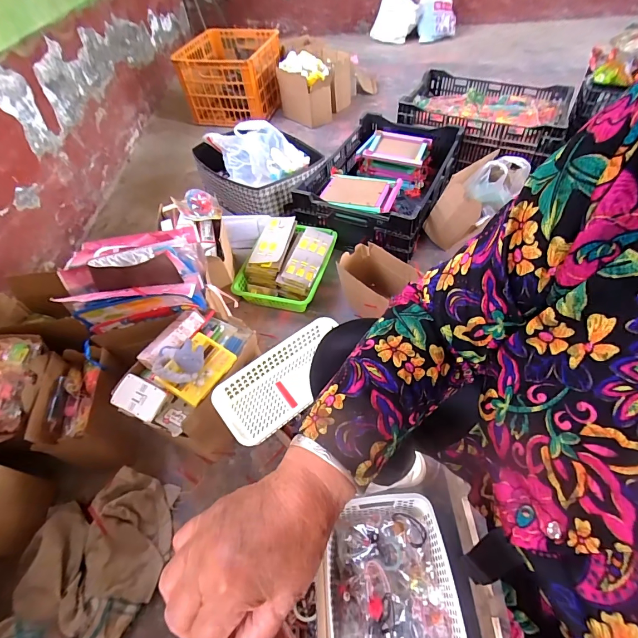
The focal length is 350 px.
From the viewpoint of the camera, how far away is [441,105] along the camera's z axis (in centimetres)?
140.6

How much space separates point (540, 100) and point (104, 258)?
1.65m

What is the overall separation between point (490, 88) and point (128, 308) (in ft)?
5.30

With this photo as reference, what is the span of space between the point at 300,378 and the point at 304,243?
1.688 feet

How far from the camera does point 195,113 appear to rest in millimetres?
1941

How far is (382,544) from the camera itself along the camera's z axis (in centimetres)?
60.2

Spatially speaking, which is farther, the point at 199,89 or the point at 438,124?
the point at 199,89

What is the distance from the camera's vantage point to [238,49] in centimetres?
204.5

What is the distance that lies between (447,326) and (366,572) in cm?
50.6

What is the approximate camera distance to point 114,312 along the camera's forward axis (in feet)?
2.31

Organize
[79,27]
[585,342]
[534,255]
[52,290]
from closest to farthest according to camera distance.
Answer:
[585,342], [534,255], [52,290], [79,27]

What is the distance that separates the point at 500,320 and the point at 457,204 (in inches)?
34.14

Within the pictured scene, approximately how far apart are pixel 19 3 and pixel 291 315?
52.89 inches

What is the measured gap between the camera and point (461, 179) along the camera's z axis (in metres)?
0.95

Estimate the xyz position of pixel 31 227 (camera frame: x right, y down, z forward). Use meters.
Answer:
(-0.868, -0.279, 1.137)

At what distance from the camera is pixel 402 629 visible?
53.5 cm

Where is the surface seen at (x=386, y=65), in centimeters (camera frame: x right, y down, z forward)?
(44.5, -163.5, 221.3)

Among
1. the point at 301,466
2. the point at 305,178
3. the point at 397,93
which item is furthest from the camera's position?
the point at 397,93

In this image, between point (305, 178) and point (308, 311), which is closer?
point (308, 311)

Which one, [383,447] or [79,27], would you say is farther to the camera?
[79,27]

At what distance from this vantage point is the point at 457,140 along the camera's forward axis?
1.21 m

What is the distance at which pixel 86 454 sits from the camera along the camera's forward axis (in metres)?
0.71

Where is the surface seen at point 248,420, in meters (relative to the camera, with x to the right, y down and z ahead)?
(-0.123, 0.181, 0.640)
